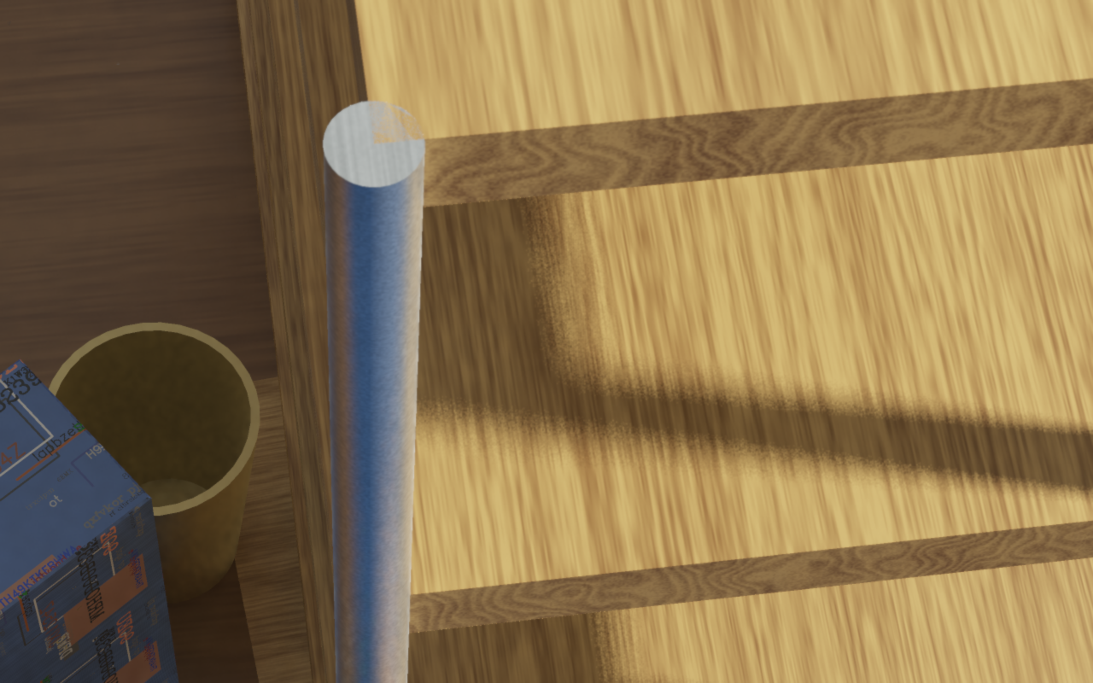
How far is the spot at pixel (x=804, y=641) from where the picture was taken, in inches? Round it. Say it as you would aloud. -> Twenty-seven inches
How far would I have to move to get from the spot at pixel (x=1034, y=194) to the cup @ (x=172, y=437) in a straight line, in inches? Round it. Say it as you would aloud. -> Twenty inches
does the spot at pixel (x=301, y=575) sit closer to the lens than the spot at pixel (x=1034, y=194) does
Reply YES or NO. -> NO
